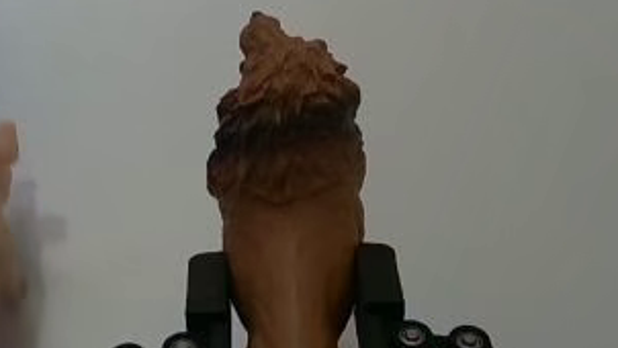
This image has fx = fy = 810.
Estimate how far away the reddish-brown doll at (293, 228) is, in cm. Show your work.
True size ≈ 2.8 cm
Edges: (224, 228), (363, 228)
Apparent size = 363 - 224 = 139 px
Distance = focal length × true size / apparent size = 810 × 2.8 / 139 = 16.3 cm
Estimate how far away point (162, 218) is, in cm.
24.6
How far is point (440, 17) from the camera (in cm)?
30.4
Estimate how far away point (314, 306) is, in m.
0.153
